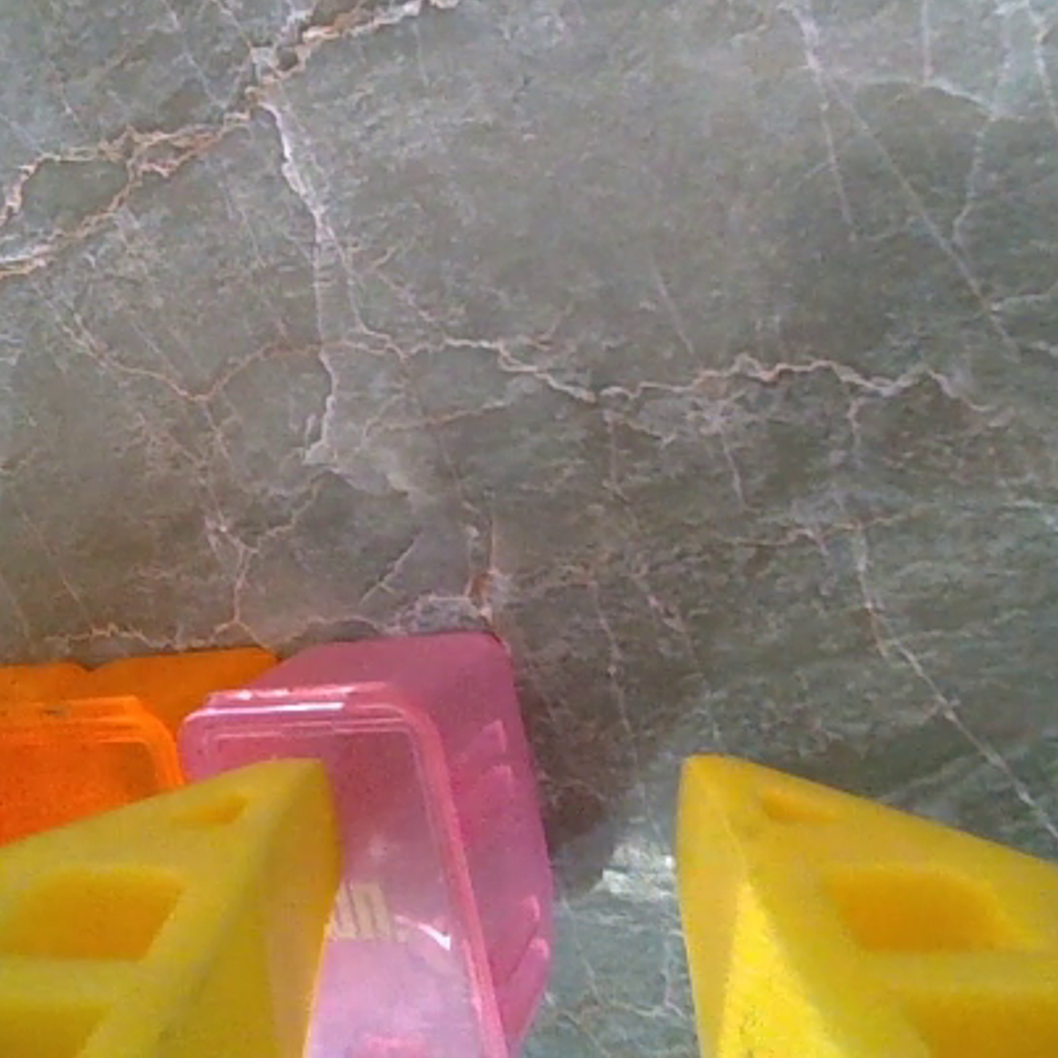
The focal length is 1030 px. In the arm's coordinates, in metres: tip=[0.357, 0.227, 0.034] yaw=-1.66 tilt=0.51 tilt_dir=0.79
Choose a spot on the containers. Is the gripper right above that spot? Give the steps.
Containers: at (417, 825)
Spot straight below the gripper: (509, 802)
Gap right in the image ≈ -0.006 m
Gap up in the image ≈ -0.001 m
Image right, in the arm's axes = (cos(yaw), sin(yaw)) = (cos(-1.66), sin(-1.66)) = (-0.089, -0.996)
Image up, in the arm's axes = (-sin(yaw), cos(yaw)) = (0.996, -0.089)
Move = gap right × image right + gap up × image up = -0.006 × (-0.089, -0.996) + (-0.001) × (0.996, -0.089) = (0.000, 0.006) m
Goal = tip + move = (0.357, 0.227) + (0.000, 0.006) = (0.357, 0.233) m
Distance to move = √(0.000² + 0.006²) = 0.006 m
Lined up (within 0.02 m)? 0.006 < 0.02, so yes
